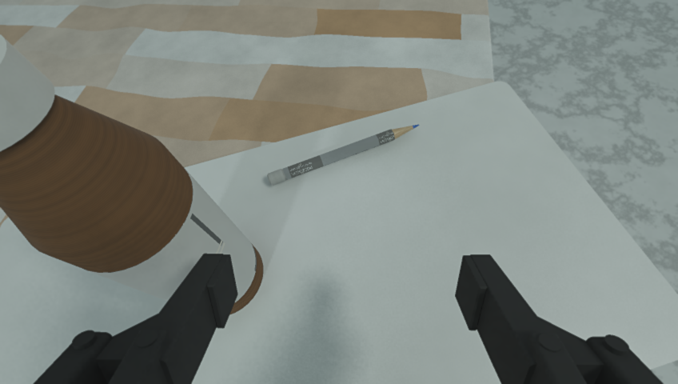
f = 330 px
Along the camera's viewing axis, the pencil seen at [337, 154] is 24cm out.
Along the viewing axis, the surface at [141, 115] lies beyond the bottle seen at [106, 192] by 20cm.
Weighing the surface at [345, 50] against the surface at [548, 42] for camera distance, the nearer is the surface at [345, 50].
